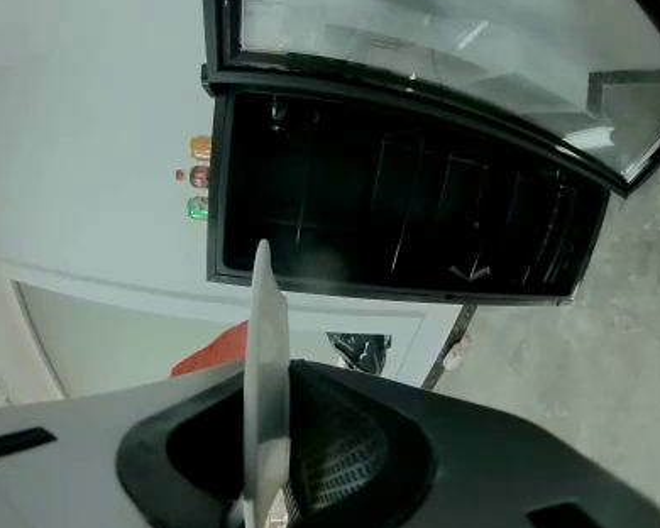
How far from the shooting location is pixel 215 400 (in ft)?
0.23

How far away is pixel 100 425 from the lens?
0.147ft

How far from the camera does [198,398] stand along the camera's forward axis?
6.8cm

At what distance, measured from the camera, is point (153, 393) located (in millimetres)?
64

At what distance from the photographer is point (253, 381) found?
3.23 inches

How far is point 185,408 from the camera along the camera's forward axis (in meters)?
0.06

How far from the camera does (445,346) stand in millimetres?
1078
